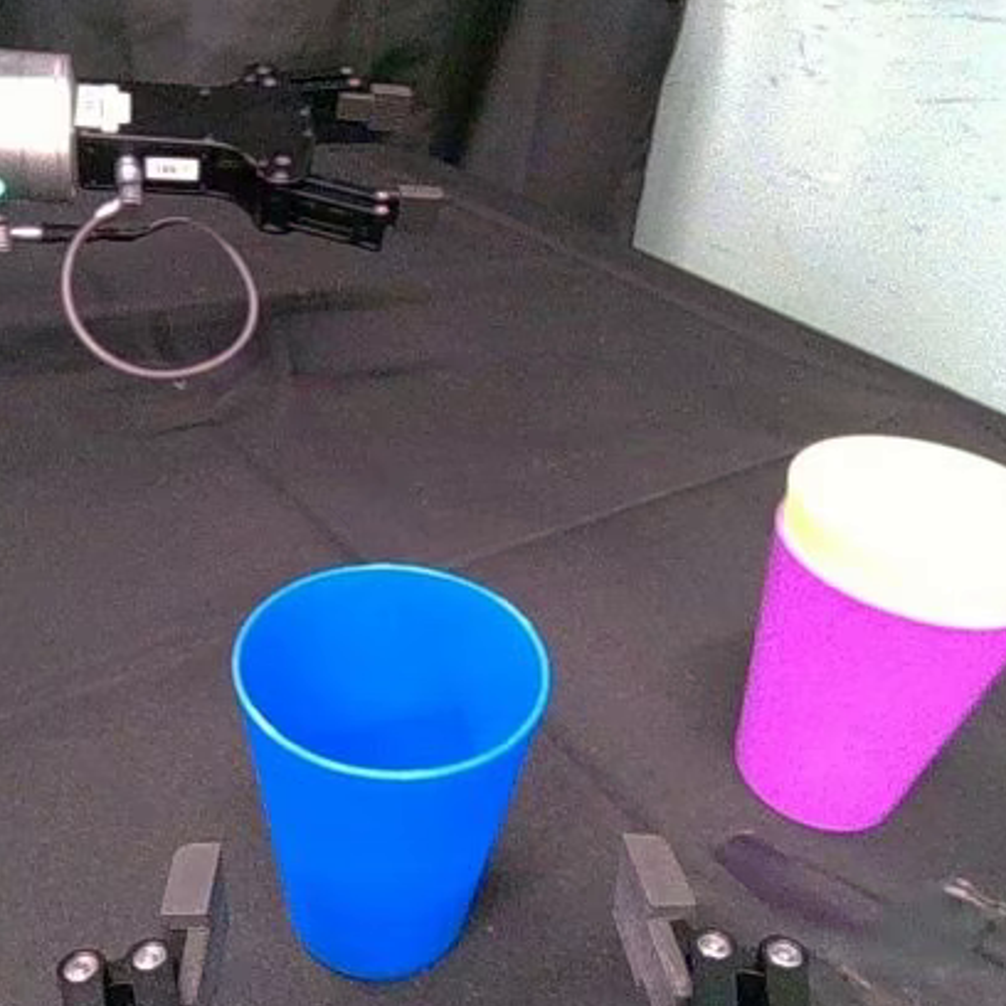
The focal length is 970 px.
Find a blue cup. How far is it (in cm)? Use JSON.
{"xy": [390, 681], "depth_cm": 23.6}
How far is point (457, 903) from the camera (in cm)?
21.4
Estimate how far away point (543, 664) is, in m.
0.194
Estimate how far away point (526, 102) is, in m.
0.907
